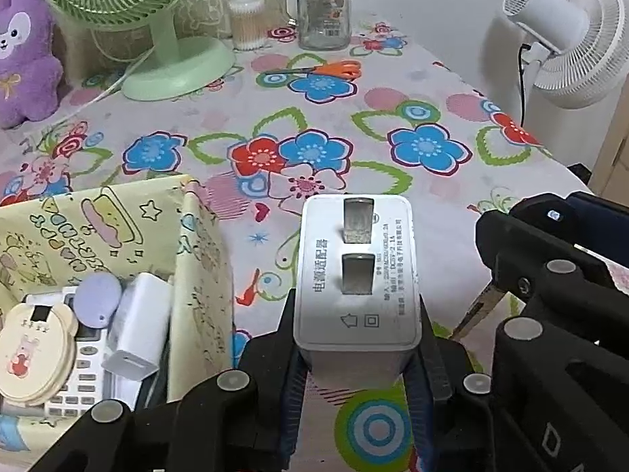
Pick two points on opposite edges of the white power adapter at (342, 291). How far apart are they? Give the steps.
Actual size ≈ 2.6 cm
Endpoints: (296, 291), (418, 291)
Size in the image = 418 − 296 = 122 px
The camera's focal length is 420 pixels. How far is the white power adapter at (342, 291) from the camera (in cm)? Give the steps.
Depth = focal length × actual size ÷ size in the image = 420 × 2.6 ÷ 122 = 9.0 cm
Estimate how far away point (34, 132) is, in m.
0.463
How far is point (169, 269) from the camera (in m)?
0.268
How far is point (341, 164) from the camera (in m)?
0.394
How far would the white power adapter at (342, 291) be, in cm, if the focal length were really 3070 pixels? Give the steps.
Depth = focal length × actual size ÷ size in the image = 3070 × 2.6 ÷ 122 = 65.4 cm
